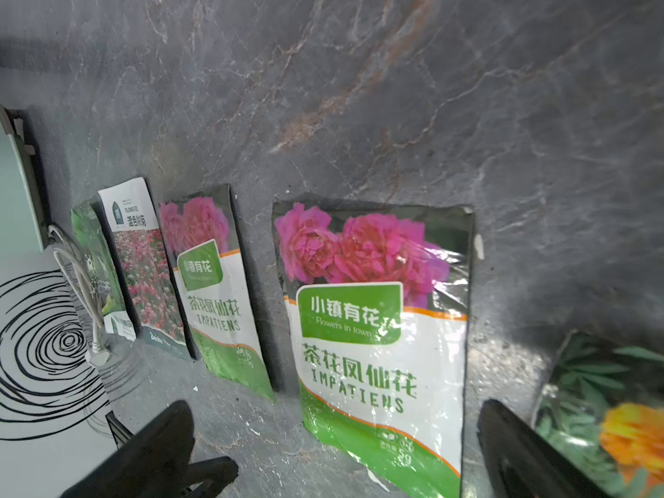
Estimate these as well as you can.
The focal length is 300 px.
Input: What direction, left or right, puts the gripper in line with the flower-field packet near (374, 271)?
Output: right
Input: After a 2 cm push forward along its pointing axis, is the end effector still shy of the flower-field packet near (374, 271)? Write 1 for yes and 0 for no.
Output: 1
